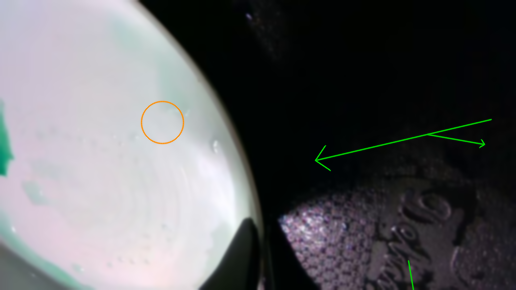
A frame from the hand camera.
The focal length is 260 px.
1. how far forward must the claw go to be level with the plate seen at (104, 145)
28 mm
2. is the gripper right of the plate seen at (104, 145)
Yes
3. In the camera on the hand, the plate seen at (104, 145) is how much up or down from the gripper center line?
25 mm up
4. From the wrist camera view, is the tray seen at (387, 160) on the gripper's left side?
No
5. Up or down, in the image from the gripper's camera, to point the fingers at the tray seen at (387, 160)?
Up
